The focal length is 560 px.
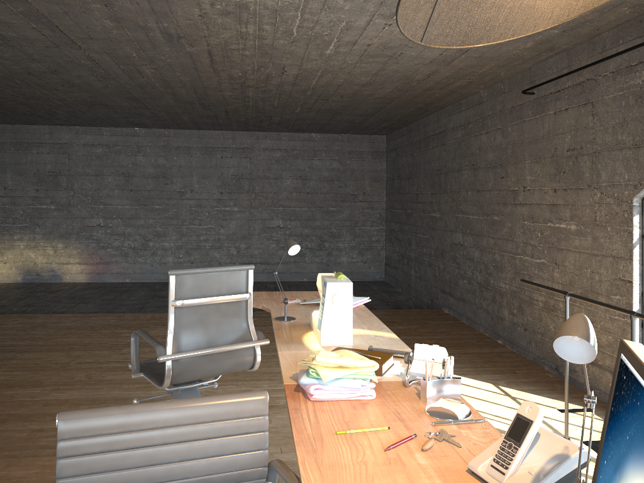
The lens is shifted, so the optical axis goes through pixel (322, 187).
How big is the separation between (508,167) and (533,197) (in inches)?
21.4

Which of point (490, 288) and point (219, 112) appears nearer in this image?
point (490, 288)

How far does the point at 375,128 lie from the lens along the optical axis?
9.01 m

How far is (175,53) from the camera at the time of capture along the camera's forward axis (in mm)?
4513

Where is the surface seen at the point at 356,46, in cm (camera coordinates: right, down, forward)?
(26, -107, 424)

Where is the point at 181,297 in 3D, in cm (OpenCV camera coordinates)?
(-65, 51, 258)

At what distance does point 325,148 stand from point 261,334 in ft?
23.5

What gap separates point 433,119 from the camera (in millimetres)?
7382

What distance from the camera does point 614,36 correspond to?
371 cm

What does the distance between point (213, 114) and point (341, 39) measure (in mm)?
4060

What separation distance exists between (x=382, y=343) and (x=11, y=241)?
8614 mm

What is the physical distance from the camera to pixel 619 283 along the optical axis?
11.9ft

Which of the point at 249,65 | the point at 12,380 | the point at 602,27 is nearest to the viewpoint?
the point at 602,27

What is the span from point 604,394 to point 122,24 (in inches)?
162

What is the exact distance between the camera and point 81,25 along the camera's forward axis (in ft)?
12.5

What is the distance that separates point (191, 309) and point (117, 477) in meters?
1.37

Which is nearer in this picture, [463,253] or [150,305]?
[463,253]

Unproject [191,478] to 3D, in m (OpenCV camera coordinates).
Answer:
(-0.31, 0.69, 1.31)

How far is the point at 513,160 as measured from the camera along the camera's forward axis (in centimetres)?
510

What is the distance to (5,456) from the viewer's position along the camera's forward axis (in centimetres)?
286

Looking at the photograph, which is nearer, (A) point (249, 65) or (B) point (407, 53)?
(B) point (407, 53)

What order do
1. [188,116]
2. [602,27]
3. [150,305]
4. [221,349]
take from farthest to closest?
[188,116] → [150,305] → [602,27] → [221,349]

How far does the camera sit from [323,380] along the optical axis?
1.66m
